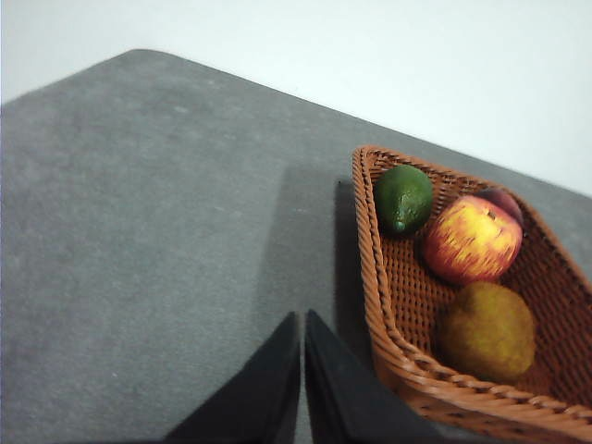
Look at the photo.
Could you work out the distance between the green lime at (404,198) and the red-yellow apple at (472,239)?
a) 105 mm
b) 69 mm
b
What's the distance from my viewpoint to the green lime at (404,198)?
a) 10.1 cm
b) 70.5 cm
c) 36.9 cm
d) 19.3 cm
c
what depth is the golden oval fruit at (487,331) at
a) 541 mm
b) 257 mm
b
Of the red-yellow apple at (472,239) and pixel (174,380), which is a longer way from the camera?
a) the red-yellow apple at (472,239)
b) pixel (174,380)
a
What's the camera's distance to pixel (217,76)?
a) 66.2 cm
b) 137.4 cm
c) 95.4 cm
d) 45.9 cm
a
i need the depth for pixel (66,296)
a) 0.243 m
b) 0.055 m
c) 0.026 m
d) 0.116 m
a
